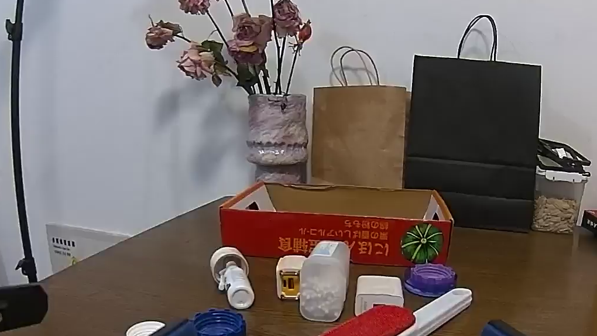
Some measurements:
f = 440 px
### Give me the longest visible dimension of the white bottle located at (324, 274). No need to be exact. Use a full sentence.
The longest measurement of the white bottle located at (324, 274) is around 0.09 m.

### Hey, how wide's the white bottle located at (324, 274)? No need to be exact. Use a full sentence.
The white bottle located at (324, 274) is roughly 0.05 m across.

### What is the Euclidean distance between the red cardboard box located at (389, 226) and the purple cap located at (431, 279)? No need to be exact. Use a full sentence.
From the red cardboard box located at (389, 226) to the purple cap located at (431, 279) it is 0.11 m.

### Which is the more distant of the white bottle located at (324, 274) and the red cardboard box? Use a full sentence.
Depth comparison of the white bottle located at (324, 274) and the red cardboard box: the farther is the red cardboard box.

